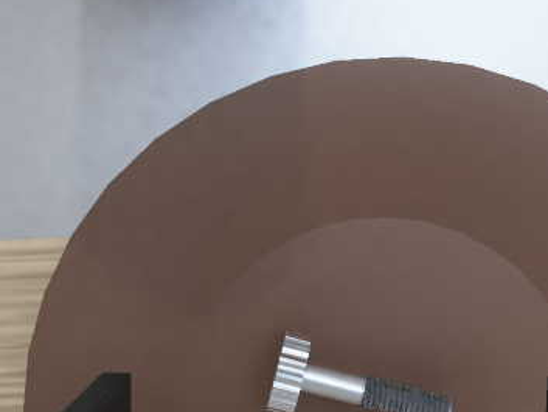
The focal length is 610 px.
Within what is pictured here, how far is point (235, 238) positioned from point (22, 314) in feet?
0.25

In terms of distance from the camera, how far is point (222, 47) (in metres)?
0.19

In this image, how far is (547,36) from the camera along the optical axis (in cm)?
18.4

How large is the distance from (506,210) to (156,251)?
0.11 m

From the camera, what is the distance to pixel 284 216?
18.7 centimetres

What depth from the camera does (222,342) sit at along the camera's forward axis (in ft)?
0.64

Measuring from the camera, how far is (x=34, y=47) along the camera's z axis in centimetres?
19.6

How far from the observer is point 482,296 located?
0.19m

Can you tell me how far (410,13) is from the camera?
0.19 m

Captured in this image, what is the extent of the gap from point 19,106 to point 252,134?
0.08 meters

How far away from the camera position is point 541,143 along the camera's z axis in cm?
17.3

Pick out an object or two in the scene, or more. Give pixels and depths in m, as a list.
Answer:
- plate (398,279): 0.188 m
- bolt (348,387): 0.175 m

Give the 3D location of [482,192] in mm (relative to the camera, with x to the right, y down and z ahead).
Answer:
(62, -4, 180)

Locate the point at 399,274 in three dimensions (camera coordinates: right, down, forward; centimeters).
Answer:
(3.9, 2.1, 18.8)

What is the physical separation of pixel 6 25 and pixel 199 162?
3.04 inches
